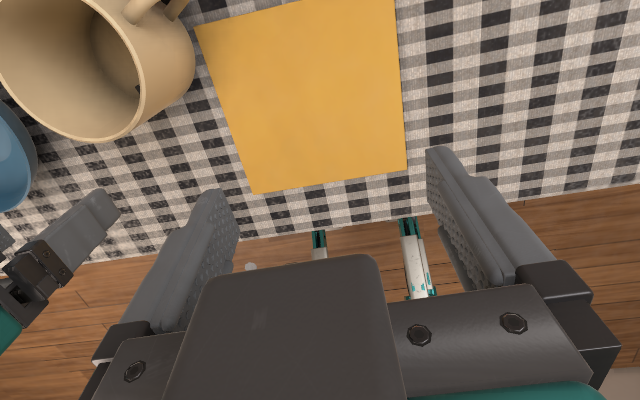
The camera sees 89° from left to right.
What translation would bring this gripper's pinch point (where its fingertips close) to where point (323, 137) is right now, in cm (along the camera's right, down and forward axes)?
(0.1, -6.6, 20.7)

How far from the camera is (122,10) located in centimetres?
22.9

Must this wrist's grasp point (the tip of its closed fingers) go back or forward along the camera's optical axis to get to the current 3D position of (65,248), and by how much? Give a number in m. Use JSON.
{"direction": "forward", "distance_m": 0.056}

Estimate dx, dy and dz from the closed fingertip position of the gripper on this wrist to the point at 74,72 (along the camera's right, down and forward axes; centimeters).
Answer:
(-22.9, -11.4, 14.4)

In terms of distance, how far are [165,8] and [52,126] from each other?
0.136 metres

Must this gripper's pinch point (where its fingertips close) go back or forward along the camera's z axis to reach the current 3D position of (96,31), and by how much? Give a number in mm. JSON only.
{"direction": "forward", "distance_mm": 158}

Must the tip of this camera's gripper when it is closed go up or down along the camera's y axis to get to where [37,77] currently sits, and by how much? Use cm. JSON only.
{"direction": "up", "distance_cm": 9.6}

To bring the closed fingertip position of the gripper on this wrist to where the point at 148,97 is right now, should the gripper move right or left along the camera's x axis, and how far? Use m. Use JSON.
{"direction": "left", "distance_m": 0.133}

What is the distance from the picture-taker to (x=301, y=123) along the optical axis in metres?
0.358

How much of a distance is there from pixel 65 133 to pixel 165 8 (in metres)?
0.135

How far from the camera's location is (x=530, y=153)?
370mm

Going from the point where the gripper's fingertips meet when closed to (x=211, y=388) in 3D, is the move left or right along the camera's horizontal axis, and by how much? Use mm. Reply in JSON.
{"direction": "left", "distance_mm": 16}

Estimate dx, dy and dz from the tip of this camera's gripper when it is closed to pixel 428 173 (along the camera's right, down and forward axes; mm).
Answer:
(46, -8, -12)

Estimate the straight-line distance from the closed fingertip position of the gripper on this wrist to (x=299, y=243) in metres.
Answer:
1.224

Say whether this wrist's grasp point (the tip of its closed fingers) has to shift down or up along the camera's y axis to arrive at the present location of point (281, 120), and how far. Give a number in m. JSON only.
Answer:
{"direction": "up", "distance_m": 0.083}

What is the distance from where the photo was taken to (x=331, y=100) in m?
0.344

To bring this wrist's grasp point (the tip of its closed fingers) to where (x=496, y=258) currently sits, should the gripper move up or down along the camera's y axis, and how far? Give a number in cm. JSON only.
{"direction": "down", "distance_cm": 1.9}

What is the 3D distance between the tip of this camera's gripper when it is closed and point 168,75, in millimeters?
201

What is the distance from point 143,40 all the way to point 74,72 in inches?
4.55

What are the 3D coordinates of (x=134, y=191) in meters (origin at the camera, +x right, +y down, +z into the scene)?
(-0.236, -0.011, 0.416)
